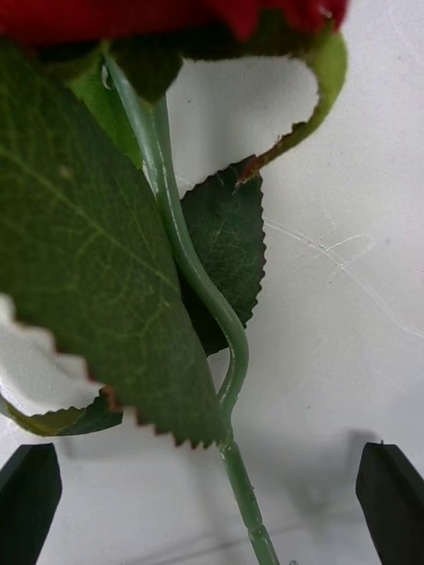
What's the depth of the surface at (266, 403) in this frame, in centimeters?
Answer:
Looks like 10.6 cm.
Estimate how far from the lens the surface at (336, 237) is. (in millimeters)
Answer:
Maybe 88 mm.
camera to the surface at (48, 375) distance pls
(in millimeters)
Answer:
About 102 mm.
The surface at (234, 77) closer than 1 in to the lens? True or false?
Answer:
False
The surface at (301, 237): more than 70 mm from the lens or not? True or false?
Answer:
True
